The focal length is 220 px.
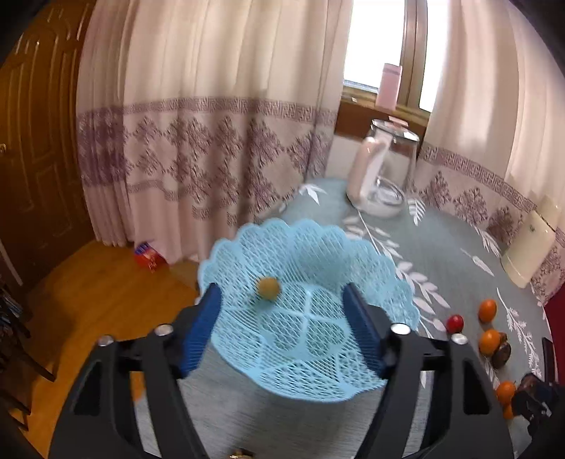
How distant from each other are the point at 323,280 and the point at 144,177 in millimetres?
1042

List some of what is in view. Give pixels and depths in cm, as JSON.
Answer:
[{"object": "light blue lattice basket", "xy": [318, 353], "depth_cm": 18.8}, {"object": "small yellow-brown fruit", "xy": [268, 288], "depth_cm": 22.8}]

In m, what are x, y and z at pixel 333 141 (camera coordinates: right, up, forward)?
(0.168, 0.285, 0.632)

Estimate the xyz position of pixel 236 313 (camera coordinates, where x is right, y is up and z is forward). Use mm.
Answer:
(-42, -79, 197)

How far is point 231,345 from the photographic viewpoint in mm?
153

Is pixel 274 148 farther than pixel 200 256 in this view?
No

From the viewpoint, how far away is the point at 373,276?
247 millimetres

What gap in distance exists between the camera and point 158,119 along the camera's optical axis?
0.728m

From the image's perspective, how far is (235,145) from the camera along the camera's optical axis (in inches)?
25.07

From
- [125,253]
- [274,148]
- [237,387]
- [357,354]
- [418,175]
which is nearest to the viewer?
[237,387]

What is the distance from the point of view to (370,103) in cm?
56.0

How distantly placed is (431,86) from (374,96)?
9.21 inches

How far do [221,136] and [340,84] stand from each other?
0.411m

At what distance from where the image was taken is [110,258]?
1.108 metres

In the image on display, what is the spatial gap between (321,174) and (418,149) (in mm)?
323

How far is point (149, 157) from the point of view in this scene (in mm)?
881

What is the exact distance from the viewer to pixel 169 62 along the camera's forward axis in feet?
1.836

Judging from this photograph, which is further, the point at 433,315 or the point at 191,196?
the point at 191,196
